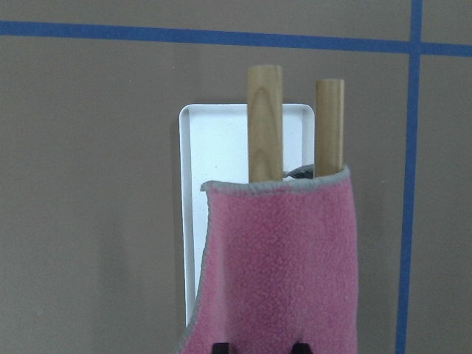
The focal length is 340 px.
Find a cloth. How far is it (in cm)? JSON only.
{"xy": [277, 287], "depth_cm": 14.6}
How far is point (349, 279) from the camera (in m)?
0.162
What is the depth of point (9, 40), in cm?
24.4
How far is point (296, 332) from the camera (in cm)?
15.0
